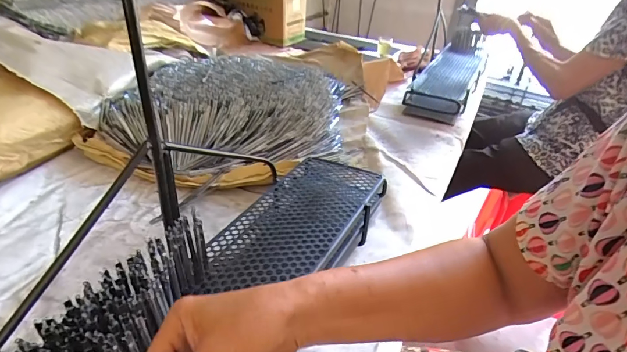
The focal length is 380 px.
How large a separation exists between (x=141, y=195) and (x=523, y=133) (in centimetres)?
99.9

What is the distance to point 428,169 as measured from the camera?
83.9cm

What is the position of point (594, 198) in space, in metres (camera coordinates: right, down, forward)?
(0.184, 0.015, 0.252)

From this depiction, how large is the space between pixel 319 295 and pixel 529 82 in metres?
2.474

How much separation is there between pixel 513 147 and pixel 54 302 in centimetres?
109.0

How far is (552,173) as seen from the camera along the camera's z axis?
99.9 centimetres

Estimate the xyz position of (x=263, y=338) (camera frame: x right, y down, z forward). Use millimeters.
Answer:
(-33, 107, 252)

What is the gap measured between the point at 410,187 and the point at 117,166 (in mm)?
562

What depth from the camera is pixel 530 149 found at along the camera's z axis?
40.85 inches

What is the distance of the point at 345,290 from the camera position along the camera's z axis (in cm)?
29.1

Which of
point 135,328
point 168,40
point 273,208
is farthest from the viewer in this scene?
point 168,40

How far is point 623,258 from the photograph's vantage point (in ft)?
0.731

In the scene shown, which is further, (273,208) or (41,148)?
(41,148)

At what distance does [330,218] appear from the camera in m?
0.523

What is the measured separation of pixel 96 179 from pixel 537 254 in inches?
28.50

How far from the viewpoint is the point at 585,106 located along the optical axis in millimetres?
959

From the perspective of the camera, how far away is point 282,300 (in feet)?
0.862

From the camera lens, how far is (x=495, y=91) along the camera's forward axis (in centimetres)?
241.7

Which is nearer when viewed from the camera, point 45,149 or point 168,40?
point 45,149

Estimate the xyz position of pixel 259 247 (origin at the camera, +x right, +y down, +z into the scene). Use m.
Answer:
(-0.065, 0.087, 0.465)

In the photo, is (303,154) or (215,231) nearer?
(215,231)

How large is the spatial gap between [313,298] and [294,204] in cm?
28.0

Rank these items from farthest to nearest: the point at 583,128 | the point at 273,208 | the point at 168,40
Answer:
the point at 168,40, the point at 583,128, the point at 273,208
